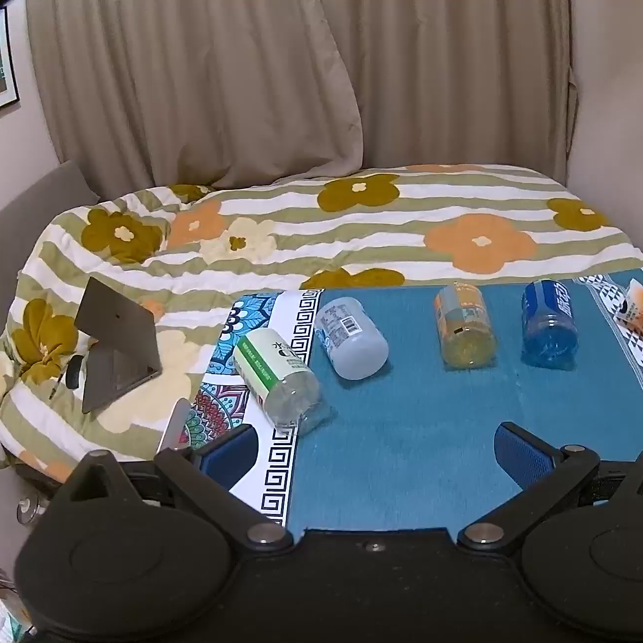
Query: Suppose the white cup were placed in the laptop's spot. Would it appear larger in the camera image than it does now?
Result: no
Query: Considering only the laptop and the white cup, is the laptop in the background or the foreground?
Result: the background
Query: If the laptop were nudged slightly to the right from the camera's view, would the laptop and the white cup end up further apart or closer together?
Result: closer together
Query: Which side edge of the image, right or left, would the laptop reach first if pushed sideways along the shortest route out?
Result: left
